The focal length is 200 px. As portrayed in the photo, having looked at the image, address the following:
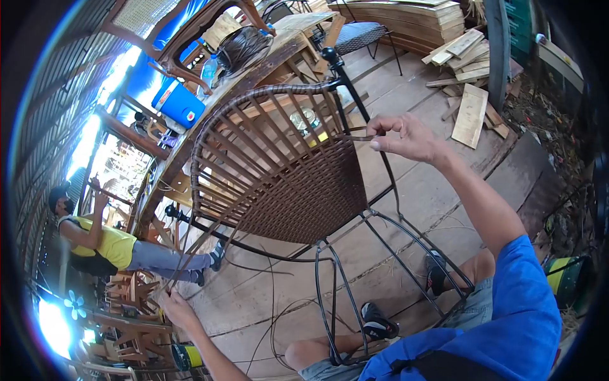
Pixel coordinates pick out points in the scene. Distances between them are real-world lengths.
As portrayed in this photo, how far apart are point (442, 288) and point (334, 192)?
0.61 m

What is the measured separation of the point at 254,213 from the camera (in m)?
0.40

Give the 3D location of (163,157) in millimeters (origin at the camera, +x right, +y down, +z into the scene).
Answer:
(-852, -228, 874)

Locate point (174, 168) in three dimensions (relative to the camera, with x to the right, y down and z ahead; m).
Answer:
(-0.732, -0.150, 0.857)

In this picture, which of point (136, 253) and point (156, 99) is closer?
point (156, 99)

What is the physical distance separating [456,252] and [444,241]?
0.09m

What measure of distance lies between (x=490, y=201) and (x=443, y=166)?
101 millimetres

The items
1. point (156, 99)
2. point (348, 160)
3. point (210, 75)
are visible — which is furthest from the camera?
point (210, 75)

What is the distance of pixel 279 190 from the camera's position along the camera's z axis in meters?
0.39

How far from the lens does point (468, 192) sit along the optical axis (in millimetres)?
225

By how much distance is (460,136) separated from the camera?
825mm

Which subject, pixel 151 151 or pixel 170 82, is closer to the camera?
pixel 170 82

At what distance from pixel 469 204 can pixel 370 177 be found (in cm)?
82.0

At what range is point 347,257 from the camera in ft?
3.17

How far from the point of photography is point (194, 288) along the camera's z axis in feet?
4.88

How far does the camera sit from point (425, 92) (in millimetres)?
1048

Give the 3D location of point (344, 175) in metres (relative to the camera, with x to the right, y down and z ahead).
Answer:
(0.073, -0.045, 0.414)

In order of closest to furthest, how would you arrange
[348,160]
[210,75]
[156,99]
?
[348,160] → [156,99] → [210,75]

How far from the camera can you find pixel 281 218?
1.441 feet

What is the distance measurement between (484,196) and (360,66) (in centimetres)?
172.8

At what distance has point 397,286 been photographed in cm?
78.7

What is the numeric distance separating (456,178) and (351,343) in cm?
67.7

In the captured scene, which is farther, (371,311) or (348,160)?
(371,311)
